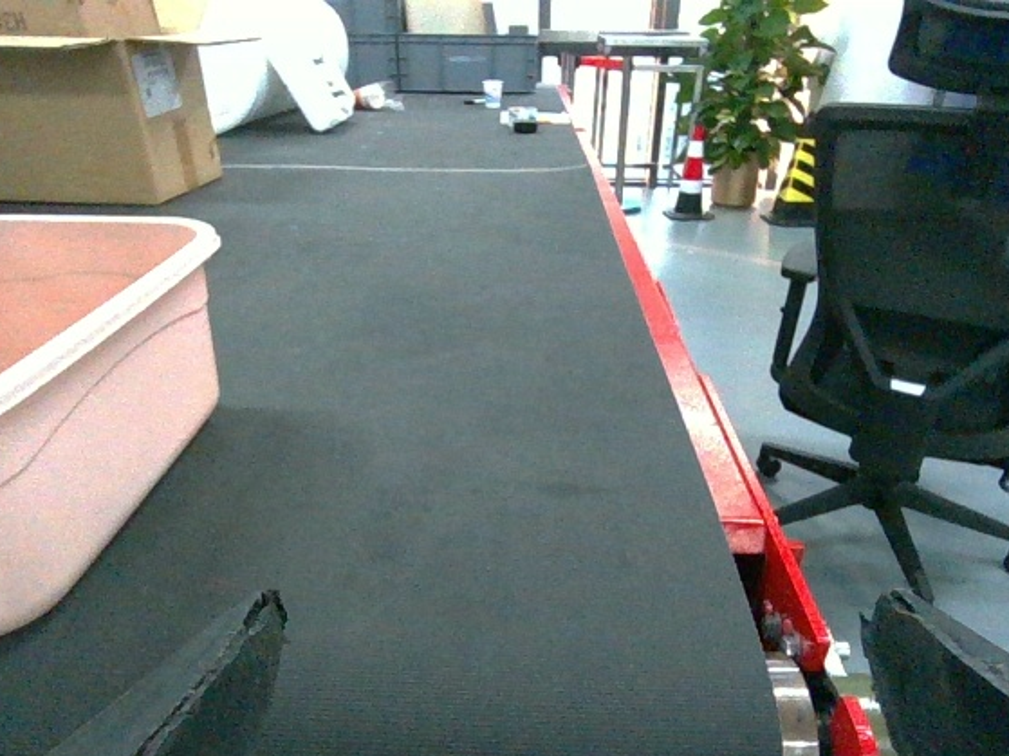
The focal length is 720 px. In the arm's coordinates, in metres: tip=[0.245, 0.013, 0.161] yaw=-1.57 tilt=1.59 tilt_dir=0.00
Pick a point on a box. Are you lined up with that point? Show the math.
Box: at (42, 453)
Where the gripper would land if it went straight down: below the image
Error right in the image: about -0.243 m
Error up in the image: about 0.230 m
Image right, in the arm's axes = (cos(yaw), sin(yaw)) = (cos(-1.57), sin(-1.57)) = (0.001, -1.000)
Image up, in the arm's axes = (-sin(yaw), cos(yaw)) = (1.000, 0.001)
Move = error right * image right + error up * image up = -0.243 * (0.001, -1.000) + 0.230 * (1.000, 0.001) = (0.230, 0.243) m
New position = tip + move = (0.245, 0.013) + (0.230, 0.243) = (0.475, 0.256) m
Distance to move = sqrt(0.230^2 + 0.243^2) = 0.335 m
Lined up (within 0.02 m)? 0.335 >= 0.02, so no
